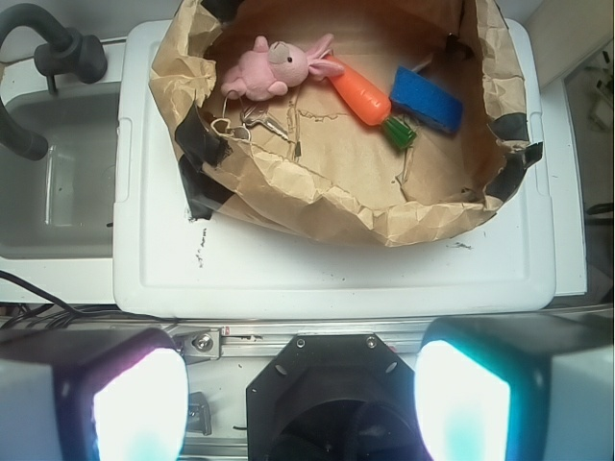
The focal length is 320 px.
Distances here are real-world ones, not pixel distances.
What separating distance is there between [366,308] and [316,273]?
57 millimetres

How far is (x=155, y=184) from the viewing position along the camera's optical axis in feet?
1.016

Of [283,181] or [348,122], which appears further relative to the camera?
[348,122]

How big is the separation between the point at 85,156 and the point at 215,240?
18.5cm

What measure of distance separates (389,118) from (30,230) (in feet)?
1.309

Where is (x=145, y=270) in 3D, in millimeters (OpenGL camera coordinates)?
(-142, -34, -304)

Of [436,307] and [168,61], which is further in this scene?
[436,307]

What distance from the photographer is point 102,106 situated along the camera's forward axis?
335mm

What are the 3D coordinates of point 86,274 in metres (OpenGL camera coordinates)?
(-0.214, -0.041, -0.321)

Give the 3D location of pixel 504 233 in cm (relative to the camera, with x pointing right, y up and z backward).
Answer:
(20.7, 0.1, -29.8)

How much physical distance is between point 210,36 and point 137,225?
0.183 m

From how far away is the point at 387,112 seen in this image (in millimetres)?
284

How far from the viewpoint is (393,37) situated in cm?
29.6

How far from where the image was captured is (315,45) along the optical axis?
290 mm

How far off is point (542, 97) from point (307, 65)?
0.256 m

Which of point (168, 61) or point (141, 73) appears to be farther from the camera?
point (141, 73)

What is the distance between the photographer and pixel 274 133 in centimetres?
30.1

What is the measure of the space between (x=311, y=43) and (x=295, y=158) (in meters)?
0.115

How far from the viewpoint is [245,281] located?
0.300m

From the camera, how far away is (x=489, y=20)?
209mm

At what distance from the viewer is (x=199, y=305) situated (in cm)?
30.0
